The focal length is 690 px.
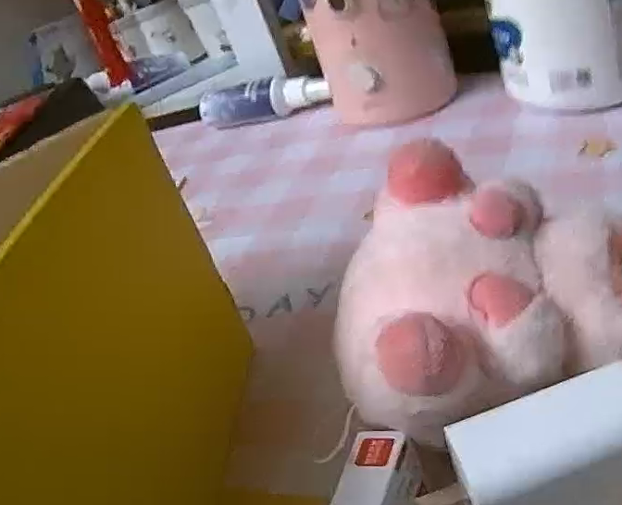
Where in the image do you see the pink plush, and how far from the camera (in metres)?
[466, 299], 0.176 metres

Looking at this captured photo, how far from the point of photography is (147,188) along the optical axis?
233 mm

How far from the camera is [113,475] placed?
0.175m

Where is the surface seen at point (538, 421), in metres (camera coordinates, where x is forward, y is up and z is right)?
(0.156, -0.040, 0.055)

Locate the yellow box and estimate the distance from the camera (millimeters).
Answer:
(22,419), 148 millimeters

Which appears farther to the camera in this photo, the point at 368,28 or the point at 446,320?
the point at 368,28

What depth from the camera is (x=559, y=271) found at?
177 millimetres

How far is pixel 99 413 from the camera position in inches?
6.96

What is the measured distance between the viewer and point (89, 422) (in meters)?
0.172

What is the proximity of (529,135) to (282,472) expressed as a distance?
0.807 ft

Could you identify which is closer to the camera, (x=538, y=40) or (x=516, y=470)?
(x=516, y=470)

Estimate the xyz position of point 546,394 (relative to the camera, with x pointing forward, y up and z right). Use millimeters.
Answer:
(161, -34, 58)

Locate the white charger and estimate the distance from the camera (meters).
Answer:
(559, 461), 0.149 meters

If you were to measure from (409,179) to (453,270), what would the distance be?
1.34 inches

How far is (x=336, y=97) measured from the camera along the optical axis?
46.5cm

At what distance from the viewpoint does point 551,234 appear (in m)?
0.186

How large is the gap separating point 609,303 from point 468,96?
308mm

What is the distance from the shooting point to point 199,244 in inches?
10.31

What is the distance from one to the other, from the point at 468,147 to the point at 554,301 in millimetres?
228

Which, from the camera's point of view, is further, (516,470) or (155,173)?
(155,173)
